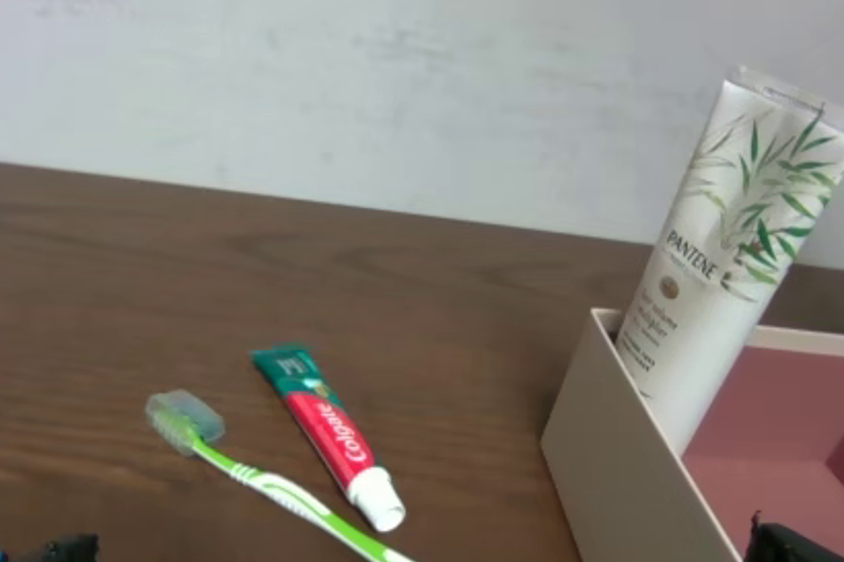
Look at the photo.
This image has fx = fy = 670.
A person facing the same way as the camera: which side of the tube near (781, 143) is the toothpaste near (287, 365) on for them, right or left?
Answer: left
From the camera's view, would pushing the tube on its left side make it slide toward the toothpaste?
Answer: no
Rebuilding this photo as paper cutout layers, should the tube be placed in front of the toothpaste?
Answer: yes
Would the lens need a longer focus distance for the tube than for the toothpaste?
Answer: no
